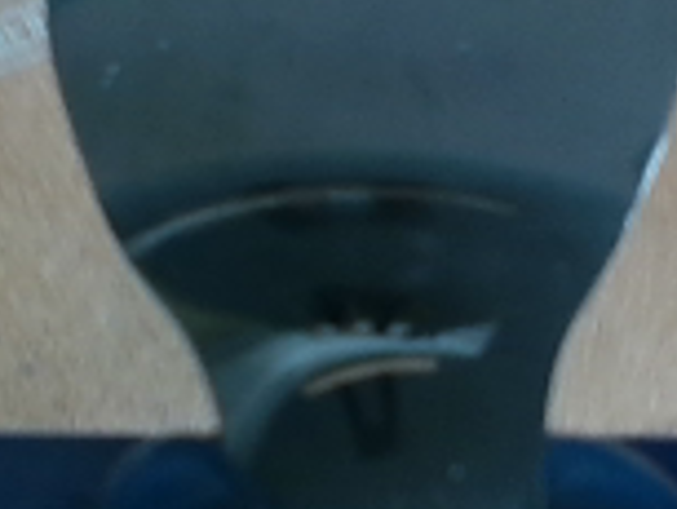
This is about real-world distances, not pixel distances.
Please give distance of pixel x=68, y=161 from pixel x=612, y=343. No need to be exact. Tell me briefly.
About 15 cm apart.
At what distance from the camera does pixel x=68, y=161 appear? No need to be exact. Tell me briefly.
34 cm or so.
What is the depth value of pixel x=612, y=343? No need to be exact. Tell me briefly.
Roughly 37 cm.
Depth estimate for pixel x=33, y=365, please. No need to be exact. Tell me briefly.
Looks like 33 cm.
